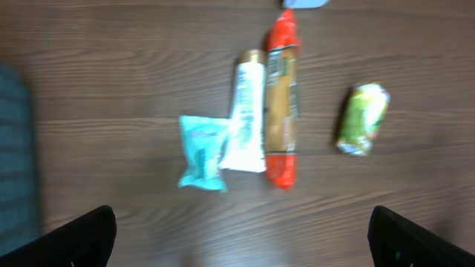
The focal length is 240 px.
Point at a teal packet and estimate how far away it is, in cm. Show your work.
Pixel: (205, 130)
Opposite edges: (201, 188), (204, 117)
Size in the image = √((204 − 201)² + (188 − 117)²) = 71 px
Physical size ≈ 12.4 cm
Distance = focal length × physical size ÷ size in the image = 240 × 12.4 ÷ 71 = 41.9 cm
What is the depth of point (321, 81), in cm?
48.3
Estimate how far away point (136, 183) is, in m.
0.42
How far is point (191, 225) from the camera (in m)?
0.43
